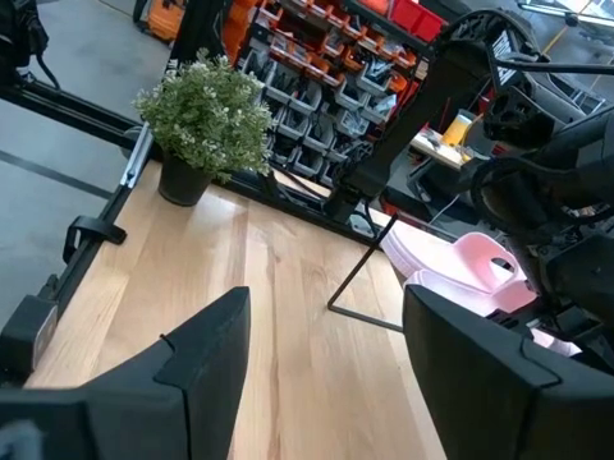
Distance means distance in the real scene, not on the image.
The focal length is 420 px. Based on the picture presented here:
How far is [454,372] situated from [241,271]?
51.0 centimetres

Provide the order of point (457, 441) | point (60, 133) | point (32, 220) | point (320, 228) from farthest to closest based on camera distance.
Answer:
point (60, 133), point (32, 220), point (320, 228), point (457, 441)

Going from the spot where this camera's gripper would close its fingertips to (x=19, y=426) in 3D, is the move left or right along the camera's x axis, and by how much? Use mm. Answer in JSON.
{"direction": "left", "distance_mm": 29}

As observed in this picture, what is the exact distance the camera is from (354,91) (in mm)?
2311

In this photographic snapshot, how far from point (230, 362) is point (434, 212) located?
324.9cm

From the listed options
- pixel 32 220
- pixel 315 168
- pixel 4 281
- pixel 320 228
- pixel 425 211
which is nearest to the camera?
pixel 320 228

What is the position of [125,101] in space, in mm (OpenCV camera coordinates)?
(-1241, -880, 2733)

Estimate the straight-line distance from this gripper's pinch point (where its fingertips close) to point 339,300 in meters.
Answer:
0.535

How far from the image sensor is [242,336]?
8.9 centimetres

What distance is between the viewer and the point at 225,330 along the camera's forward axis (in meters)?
0.076

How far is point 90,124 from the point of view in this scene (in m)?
0.652

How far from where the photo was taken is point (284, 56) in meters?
2.197

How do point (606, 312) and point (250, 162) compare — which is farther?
point (250, 162)

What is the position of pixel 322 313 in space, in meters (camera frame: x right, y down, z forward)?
(0.022, 0.120, 0.591)

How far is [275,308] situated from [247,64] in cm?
197.2

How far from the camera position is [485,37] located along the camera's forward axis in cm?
46.5

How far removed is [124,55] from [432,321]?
3.992 meters

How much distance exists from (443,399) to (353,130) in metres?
2.380

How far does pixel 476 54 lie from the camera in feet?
1.672

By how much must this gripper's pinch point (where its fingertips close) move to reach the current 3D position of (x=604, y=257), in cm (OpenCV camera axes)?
(20.1, 0.0, 18.4)

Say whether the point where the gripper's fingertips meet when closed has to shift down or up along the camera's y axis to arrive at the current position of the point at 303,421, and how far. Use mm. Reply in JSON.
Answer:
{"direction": "down", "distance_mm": 181}

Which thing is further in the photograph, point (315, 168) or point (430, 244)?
point (315, 168)

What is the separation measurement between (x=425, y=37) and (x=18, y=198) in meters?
2.094

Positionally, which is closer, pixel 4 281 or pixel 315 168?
pixel 4 281

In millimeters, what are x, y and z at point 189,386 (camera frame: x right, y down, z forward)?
(-17, 23, 58)

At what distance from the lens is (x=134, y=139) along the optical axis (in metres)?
0.662

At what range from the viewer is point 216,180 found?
73.5 centimetres
